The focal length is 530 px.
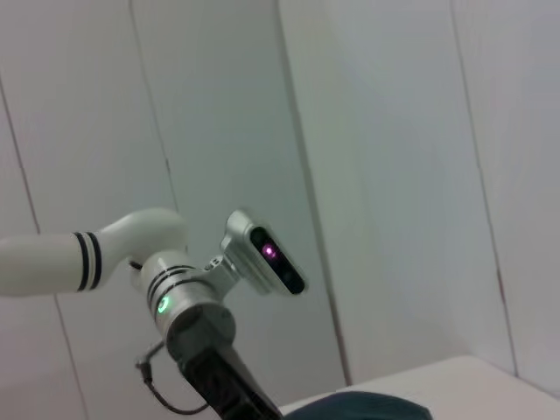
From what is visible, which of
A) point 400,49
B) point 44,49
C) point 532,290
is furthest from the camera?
point 44,49

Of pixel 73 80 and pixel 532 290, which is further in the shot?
pixel 73 80

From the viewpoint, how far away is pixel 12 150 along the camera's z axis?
4.578 ft

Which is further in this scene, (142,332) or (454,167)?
(142,332)

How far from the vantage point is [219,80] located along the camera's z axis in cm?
144.0

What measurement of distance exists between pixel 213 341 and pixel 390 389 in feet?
1.453

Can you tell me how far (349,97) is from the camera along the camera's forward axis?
104.8 cm

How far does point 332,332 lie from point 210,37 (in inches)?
35.45

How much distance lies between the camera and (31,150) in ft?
4.604

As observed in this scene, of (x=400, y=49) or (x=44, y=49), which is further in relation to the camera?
(x=44, y=49)

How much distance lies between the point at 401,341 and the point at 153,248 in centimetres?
68.8

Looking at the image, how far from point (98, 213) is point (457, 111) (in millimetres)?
1054

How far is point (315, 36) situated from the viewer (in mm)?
1171

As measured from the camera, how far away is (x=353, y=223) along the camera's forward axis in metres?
1.201

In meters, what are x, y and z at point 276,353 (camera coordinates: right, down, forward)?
(-0.026, 0.413, 1.552)

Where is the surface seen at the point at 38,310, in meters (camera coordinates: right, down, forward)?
(-0.669, 0.267, 1.452)

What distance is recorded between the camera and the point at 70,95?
55.03 inches

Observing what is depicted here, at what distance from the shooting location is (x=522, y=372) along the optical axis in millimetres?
687

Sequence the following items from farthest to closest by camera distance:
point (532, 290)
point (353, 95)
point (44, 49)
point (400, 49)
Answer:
point (44, 49) > point (353, 95) > point (400, 49) > point (532, 290)

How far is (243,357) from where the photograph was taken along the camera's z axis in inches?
60.67

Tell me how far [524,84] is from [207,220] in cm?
104.5

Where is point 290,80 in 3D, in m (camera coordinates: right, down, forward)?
(0.014, -0.363, 1.463)

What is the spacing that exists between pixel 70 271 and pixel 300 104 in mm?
1003
